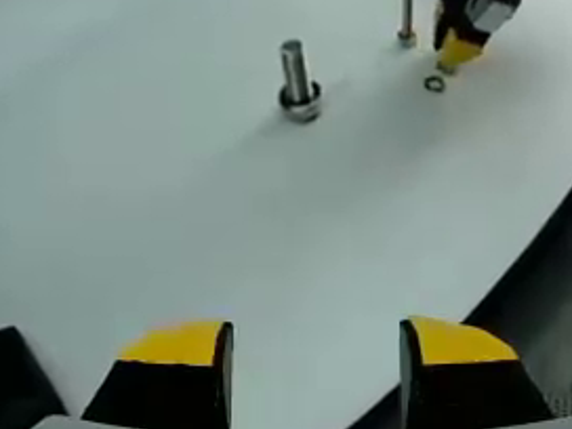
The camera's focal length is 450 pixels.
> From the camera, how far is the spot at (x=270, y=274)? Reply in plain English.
Along the camera's viewing axis, the spot at (x=270, y=274) is 29.6 cm out.
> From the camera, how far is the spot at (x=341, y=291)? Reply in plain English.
Along the camera's viewing axis, the spot at (x=341, y=291) is 28.2 cm out.
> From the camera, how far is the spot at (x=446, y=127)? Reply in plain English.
Along the camera's viewing axis, the spot at (x=446, y=127) is 33.4 cm out.
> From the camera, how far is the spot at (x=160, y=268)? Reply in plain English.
Along the camera's viewing axis, the spot at (x=160, y=268) is 31.0 cm out.
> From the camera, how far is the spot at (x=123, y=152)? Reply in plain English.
Along the camera's viewing axis, the spot at (x=123, y=152) is 37.4 cm out.
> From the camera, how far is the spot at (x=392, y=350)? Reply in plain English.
Along the camera's viewing axis, the spot at (x=392, y=350) is 25.7 cm out.
